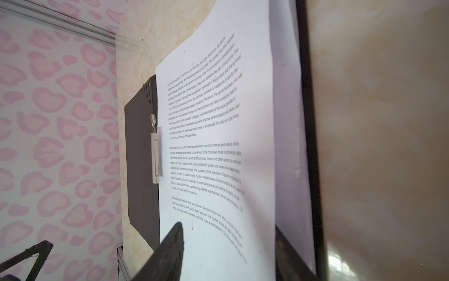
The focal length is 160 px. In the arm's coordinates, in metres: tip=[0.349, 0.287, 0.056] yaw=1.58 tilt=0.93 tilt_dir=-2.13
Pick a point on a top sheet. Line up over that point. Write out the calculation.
Top sheet: at (219, 145)
Going straight down, the gripper lands at: (262, 208)
Offset right in the image ≈ -0.045 m
Offset up in the image ≈ 0.045 m
Image right, in the arm's axes = (cos(yaw), sin(yaw)) = (cos(1.58), sin(1.58)) = (-0.009, 1.000)
Image up, in the arm's axes = (-sin(yaw), cos(yaw)) = (-1.000, -0.009)
Move = offset right * image right + offset up * image up = -0.045 * (-0.009, 1.000) + 0.045 * (-1.000, -0.009) = (-0.045, -0.045) m
Target = tip + move = (0.349, 0.287) + (-0.045, -0.045) = (0.304, 0.242) m
Length of the move = sqrt((-0.045)^2 + (-0.045)^2) = 0.064 m
Lined up already (within 0.02 m)? 0.064 >= 0.02, so no
